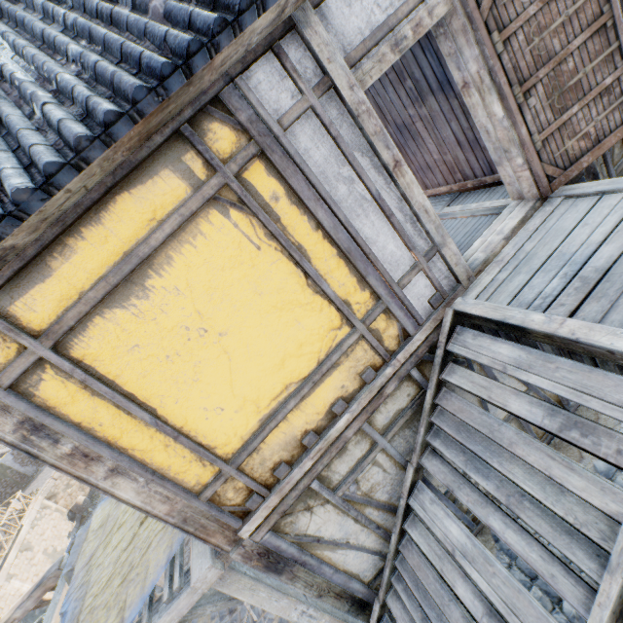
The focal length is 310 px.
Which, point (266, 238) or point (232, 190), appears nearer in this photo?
point (232, 190)

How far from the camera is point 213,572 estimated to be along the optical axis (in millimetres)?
3033

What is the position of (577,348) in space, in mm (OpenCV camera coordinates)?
(1905, 268, 2229)

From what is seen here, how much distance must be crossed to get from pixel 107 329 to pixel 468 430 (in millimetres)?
3221

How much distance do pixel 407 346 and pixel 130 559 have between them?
4174mm

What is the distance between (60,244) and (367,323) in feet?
8.15

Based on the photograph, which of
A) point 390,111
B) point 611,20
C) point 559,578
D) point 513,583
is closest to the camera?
point 559,578

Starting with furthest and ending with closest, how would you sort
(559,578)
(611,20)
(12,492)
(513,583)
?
1. (12,492)
2. (611,20)
3. (513,583)
4. (559,578)

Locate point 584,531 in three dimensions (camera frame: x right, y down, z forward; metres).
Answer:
(1.78, 1.44, 2.03)

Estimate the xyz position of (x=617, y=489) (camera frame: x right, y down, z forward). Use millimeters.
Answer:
(1902, 1104, 1936)

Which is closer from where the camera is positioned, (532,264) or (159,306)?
(159,306)

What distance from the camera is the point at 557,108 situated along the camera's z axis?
308cm

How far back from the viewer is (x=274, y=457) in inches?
118

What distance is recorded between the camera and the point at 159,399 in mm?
2512

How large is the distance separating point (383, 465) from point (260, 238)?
9.15 ft

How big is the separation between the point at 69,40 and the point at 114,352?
6.84ft

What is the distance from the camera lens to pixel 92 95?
1615mm

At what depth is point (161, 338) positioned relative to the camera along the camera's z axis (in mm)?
2426

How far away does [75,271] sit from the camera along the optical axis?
7.03 feet

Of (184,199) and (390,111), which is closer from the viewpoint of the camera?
(184,199)

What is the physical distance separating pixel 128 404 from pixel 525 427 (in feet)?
15.6

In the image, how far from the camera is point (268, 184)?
2479 millimetres

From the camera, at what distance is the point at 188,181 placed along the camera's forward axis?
2.28 metres
